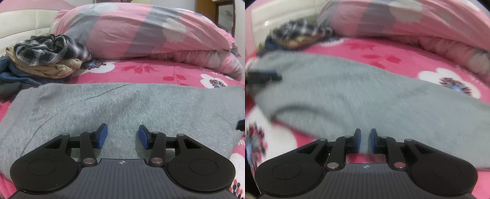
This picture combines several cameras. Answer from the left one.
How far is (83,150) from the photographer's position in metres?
0.07

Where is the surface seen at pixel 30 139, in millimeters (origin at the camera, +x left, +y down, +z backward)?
(106, 44, -93)

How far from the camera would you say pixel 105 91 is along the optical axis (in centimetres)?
21.3

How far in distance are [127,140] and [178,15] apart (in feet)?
1.81

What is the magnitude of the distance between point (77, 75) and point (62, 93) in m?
0.18

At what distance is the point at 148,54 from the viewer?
1.592 ft

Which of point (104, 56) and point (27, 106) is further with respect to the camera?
point (104, 56)

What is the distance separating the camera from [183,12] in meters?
0.37

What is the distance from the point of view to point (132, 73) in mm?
386

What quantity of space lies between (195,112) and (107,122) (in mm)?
179

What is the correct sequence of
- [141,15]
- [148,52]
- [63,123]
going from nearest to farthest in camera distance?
1. [63,123]
2. [141,15]
3. [148,52]

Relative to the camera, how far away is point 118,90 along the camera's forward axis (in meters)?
0.22

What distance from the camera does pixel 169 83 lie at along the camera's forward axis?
0.34 meters

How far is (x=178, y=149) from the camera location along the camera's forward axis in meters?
0.07

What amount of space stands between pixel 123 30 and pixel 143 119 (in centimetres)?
37.8

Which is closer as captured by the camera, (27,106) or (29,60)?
(27,106)

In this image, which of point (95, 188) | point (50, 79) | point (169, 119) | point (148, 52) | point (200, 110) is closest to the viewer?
point (95, 188)

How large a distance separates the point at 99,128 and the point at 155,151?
0.210ft

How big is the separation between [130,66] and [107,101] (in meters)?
0.29

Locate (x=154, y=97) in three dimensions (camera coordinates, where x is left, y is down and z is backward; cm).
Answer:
(-6.3, -0.6, -22.4)

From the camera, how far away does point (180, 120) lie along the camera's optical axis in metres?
0.18

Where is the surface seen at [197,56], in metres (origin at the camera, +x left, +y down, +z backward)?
(-0.441, -0.258, -0.535)

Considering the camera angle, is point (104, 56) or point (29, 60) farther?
point (104, 56)
